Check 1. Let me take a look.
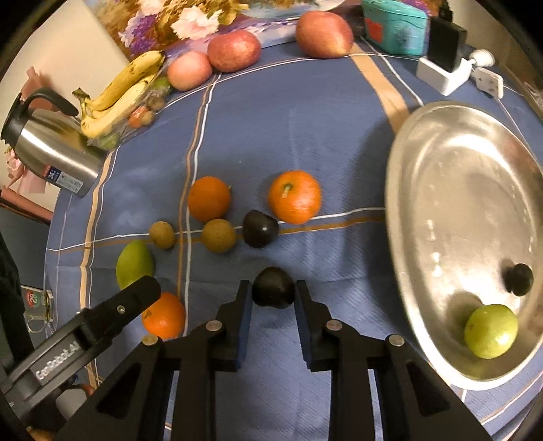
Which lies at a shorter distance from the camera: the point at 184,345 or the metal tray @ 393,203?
The point at 184,345.
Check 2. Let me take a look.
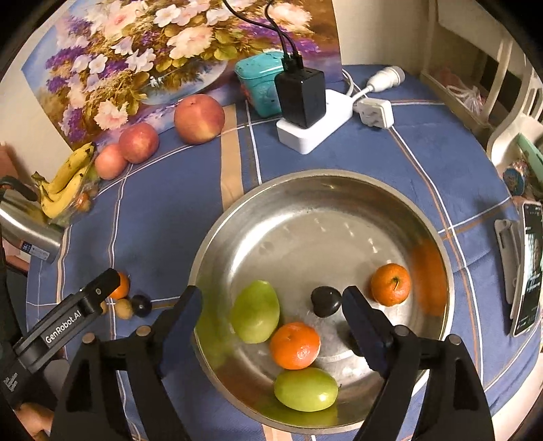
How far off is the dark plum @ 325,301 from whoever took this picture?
Approx. 6.1in.
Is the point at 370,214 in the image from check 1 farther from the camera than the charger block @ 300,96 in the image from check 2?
No.
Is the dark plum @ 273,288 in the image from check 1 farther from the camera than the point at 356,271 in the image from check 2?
No.
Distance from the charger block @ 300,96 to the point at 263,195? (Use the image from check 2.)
Approx. 4.3in.
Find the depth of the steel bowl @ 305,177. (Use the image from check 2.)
Approx. 7.4in.
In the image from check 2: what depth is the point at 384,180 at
Approx. 8.0in.
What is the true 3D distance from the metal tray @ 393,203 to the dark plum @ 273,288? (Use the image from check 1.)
Approx. 3.4in.
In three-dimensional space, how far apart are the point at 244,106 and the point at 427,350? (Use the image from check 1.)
Approx. 10.4in.
